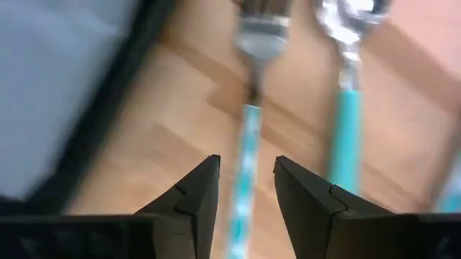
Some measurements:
If a text caption were centered exactly between the teal-handled fork at pixel (248,137) and the spoon at pixel (346,72), on which side of the caption would the spoon at pixel (346,72) be: right or left?
(a) right
(b) left
Answer: (a) right
If the image is covered over from the bottom upward, is the teal-handled fork at pixel (248,137) hidden before the spoon at pixel (346,72)?
(a) yes
(b) no
Answer: (a) yes
If you stood in front of the camera looking at it, would the spoon at pixel (346,72) be on your left?
(a) yes
(b) no
Answer: (a) yes
